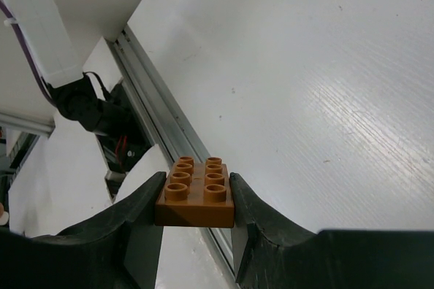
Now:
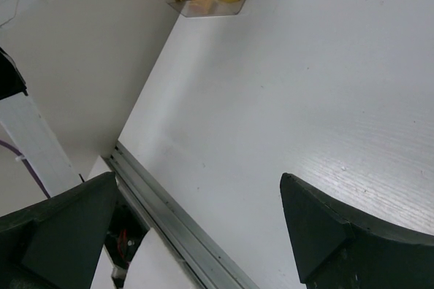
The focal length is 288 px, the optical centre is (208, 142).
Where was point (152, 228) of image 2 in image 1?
[156, 144]
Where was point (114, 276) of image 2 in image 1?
[107, 179]
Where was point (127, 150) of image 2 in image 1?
[136, 40]
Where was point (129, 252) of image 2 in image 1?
[128, 162]
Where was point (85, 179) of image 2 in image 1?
[84, 64]
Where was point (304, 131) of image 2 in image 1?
[382, 92]
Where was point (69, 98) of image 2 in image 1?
out of view
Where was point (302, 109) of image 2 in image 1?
[390, 60]
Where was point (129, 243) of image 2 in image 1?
[129, 153]
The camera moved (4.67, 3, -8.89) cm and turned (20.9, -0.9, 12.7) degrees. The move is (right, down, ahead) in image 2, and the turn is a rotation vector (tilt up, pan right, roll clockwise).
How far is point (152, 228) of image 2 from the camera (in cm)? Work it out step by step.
Same point in image 1: (156, 144)
Lens distortion: small
Without the rotation = (156, 144) rotated by (-20.9, 0.9, -12.7) degrees = (171, 266)
Disparity in y = 266 - 228 = 38 px
Pixels from centre = 266 - 142 = 124 px
Depth = (focal length · move down - pixels from centre · move ahead) / disparity = (288 · 3 - 124 · (-8.89)) / 38 = (864 - (-1102.36)) / 38 = 1966.36 / 38 = 51.7 cm
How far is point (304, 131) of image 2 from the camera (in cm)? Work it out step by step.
Same point in image 1: (382, 92)
Lens distortion: small
Without the rotation = (382, 92) rotated by (-20.9, 0.9, -12.7) degrees = (381, 160)
Disparity in x = 381 - 304 = 77 px
Pixels from centre = 381 - 208 = 173 px
Depth = (focal length · move right - pixels from centre · move ahead) / disparity = (288 · 4.67 - 173 · (-8.89)) / 77 = (1344.96 - (-1537.97)) / 77 = 2882.93 / 77 = 37.4 cm
